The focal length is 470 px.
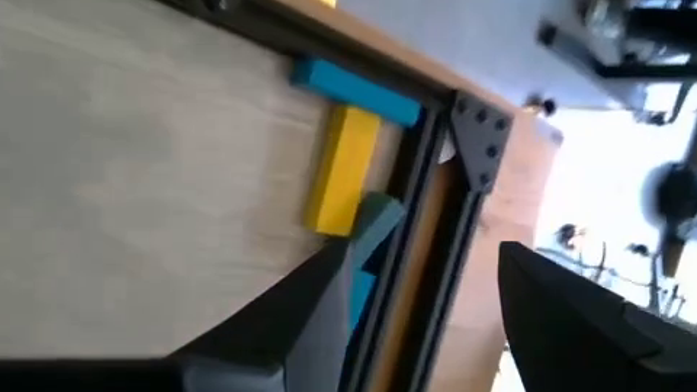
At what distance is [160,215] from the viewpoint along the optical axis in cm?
25.1

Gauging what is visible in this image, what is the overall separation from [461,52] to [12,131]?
1349 millimetres

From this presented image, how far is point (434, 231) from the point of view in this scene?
342 mm

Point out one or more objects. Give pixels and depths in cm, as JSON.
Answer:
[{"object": "blue block", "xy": [357, 89], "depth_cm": 27.4}, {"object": "yellow block", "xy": [340, 166], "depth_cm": 28.6}]

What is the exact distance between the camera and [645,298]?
219.1 cm

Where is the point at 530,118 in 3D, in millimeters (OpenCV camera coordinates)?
(151, -64, 381)

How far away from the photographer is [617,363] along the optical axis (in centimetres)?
6.2

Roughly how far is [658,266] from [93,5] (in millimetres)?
2622

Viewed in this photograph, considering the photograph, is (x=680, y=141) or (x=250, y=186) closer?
(x=250, y=186)

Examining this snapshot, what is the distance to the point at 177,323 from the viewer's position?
0.266 metres

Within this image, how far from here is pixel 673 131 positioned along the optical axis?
2081 mm

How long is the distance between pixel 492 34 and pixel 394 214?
134.2 cm

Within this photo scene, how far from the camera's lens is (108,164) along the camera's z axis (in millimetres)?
235

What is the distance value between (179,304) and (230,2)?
160 mm

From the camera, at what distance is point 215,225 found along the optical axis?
0.267m

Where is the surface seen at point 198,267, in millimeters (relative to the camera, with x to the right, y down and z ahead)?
(-82, 40, 267)

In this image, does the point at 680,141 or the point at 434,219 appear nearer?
the point at 434,219
